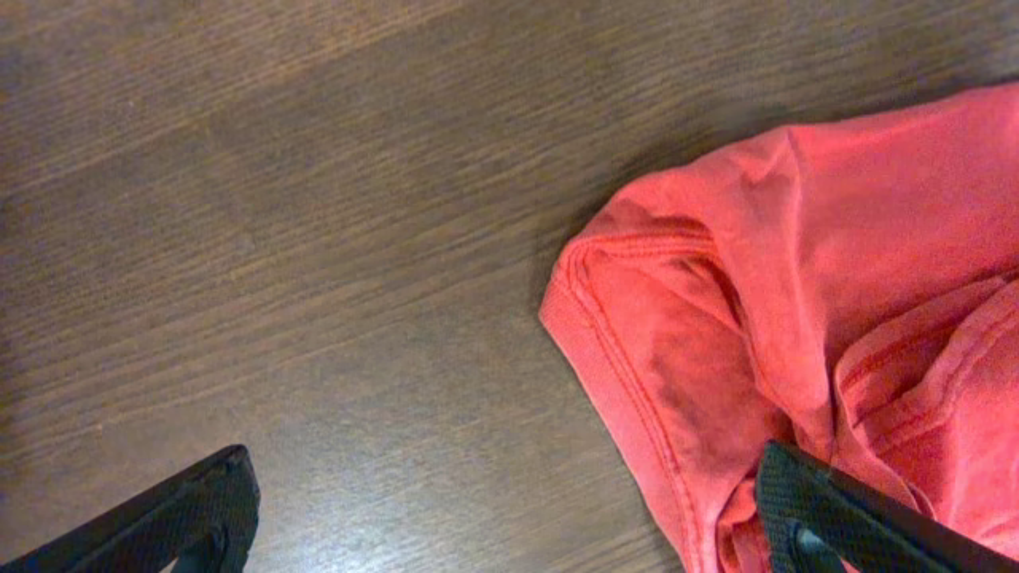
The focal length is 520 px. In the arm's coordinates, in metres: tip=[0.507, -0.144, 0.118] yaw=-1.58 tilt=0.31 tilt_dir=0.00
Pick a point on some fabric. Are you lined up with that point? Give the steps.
Fabric: at (784, 293)
Going straight down, the gripper lands at: (508, 327)
Gap right in the image ≈ 0.107 m
Gap up in the image ≈ 0.018 m
Image right, in the arm's axes = (cos(yaw), sin(yaw)) = (cos(-1.58), sin(-1.58)) = (-0.009, -1.000)
Image up, in the arm's axes = (-sin(yaw), cos(yaw)) = (1.000, -0.009)
Move = gap right × image right + gap up × image up = 0.107 × (-0.009, -1.000) + 0.018 × (1.000, -0.009) = (0.017, -0.107) m
Goal = tip + move = (0.507, -0.144) + (0.017, -0.107) = (0.524, -0.251) m
Length of the move = √(0.017² + (-0.107)²) = 0.108 m
Lined up (within 0.02 m)? 0.108 ≥ 0.02, so no
